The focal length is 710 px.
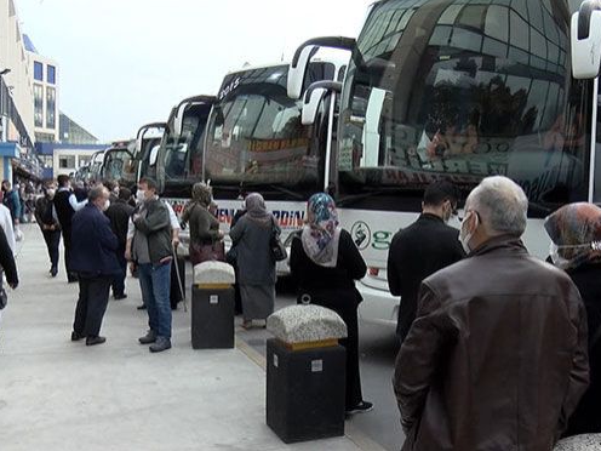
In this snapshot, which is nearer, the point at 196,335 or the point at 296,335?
the point at 296,335

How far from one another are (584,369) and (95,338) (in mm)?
6533

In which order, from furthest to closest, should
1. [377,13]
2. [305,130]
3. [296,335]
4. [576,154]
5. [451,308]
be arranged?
[305,130]
[377,13]
[576,154]
[296,335]
[451,308]

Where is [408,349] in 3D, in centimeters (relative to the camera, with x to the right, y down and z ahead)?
(39, 45, 258)

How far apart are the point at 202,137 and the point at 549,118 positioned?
10667mm

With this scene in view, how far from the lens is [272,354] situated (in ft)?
17.5

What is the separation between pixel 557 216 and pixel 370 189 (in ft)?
13.9

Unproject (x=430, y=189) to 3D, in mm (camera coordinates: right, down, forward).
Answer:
(911, -250, 4944)

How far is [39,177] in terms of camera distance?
74.0 m

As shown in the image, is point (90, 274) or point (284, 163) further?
point (284, 163)

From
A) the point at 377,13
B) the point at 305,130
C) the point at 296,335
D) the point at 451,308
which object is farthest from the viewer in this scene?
the point at 305,130

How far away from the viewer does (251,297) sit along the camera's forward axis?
9.12 meters

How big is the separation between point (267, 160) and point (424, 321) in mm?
9254

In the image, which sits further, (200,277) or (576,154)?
(200,277)

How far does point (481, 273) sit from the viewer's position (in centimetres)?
252

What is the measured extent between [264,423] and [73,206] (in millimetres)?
7853

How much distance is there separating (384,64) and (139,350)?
4.04 metres

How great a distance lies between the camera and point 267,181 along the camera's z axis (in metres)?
11.5

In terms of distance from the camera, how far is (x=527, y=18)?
6.37 meters

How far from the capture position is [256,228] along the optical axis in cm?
864

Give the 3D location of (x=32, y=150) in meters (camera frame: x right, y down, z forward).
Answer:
(-26.59, -7.39, 71.47)

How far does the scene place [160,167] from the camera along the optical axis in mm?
16528

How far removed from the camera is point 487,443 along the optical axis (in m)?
2.51
